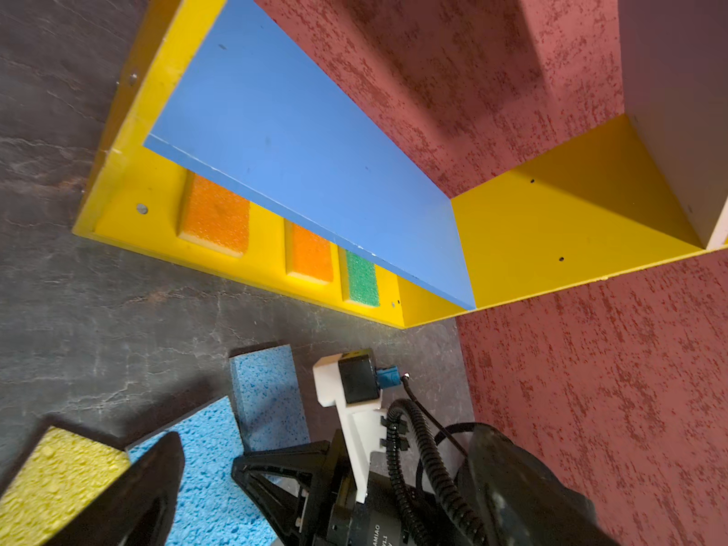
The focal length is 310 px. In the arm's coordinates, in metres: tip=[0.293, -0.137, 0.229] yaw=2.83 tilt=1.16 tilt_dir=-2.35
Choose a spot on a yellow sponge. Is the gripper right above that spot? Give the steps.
Yellow sponge: at (70, 469)
Going straight down, the gripper lands at: (115, 451)
Error right in the picture ≈ -0.023 m
Error up in the picture ≈ -0.010 m
Picture right, in the arm's axes = (cos(yaw), sin(yaw)) = (cos(2.83), sin(2.83)) = (-0.952, 0.307)
Picture up, in the arm's axes = (-sin(yaw), cos(yaw)) = (-0.307, -0.952)
Move = error right * picture right + error up * picture up = -0.023 * (-0.952, 0.307) + (-0.010) * (-0.307, -0.952) = (0.025, 0.002) m
Target = tip + move = (0.293, -0.137) + (0.025, 0.002) = (0.318, -0.135) m
Distance to move = sqrt(0.025^2 + 0.002^2) = 0.025 m
Lined up (within 0.02 m)? 0.025 >= 0.02, so no
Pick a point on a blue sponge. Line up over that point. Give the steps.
Blue sponge: at (219, 516)
Going straight down, the gripper lands at: (115, 451)
Error right in the picture ≈ 0.082 m
Error up in the picture ≈ -0.043 m
Picture right, in the arm's axes = (cos(yaw), sin(yaw)) = (cos(2.83), sin(2.83)) = (-0.952, 0.307)
Picture up, in the arm's axes = (-sin(yaw), cos(yaw)) = (-0.307, -0.952)
Move = error right * picture right + error up * picture up = 0.082 * (-0.952, 0.307) + (-0.043) * (-0.307, -0.952) = (-0.065, 0.066) m
Target = tip + move = (0.293, -0.137) + (-0.065, 0.066) = (0.228, -0.071) m
Distance to move = sqrt((-0.065)^2 + 0.066^2) = 0.093 m
Lined up before the move (within 0.02 m)? 0.093 >= 0.02, so no
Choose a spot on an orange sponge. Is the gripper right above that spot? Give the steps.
Orange sponge: at (213, 222)
Going straight down, the gripper lands at: (115, 451)
Error right in the picture ≈ 0.028 m
Error up in the picture ≈ 0.194 m
Picture right, in the arm's axes = (cos(yaw), sin(yaw)) = (cos(2.83), sin(2.83)) = (-0.952, 0.307)
Picture up, in the arm's axes = (-sin(yaw), cos(yaw)) = (-0.307, -0.952)
Move = error right * picture right + error up * picture up = 0.028 * (-0.952, 0.307) + 0.194 * (-0.307, -0.952) = (-0.086, -0.176) m
Target = tip + move = (0.293, -0.137) + (-0.086, -0.176) = (0.207, -0.313) m
Distance to move = sqrt((-0.086)^2 + (-0.176)^2) = 0.196 m
Lined up (within 0.02 m)? 0.196 >= 0.02, so no
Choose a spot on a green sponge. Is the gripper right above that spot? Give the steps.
Green sponge: at (358, 271)
Going straight down, the gripper lands at: (115, 451)
Error right in the picture ≈ 0.268 m
Error up in the picture ≈ 0.231 m
Picture right, in the arm's axes = (cos(yaw), sin(yaw)) = (cos(2.83), sin(2.83)) = (-0.952, 0.307)
Picture up, in the arm's axes = (-sin(yaw), cos(yaw)) = (-0.307, -0.952)
Move = error right * picture right + error up * picture up = 0.268 * (-0.952, 0.307) + 0.231 * (-0.307, -0.952) = (-0.326, -0.138) m
Target = tip + move = (0.293, -0.137) + (-0.326, -0.138) = (-0.033, -0.275) m
Distance to move = sqrt((-0.326)^2 + (-0.138)^2) = 0.354 m
Lined up (within 0.02 m)? 0.354 >= 0.02, so no
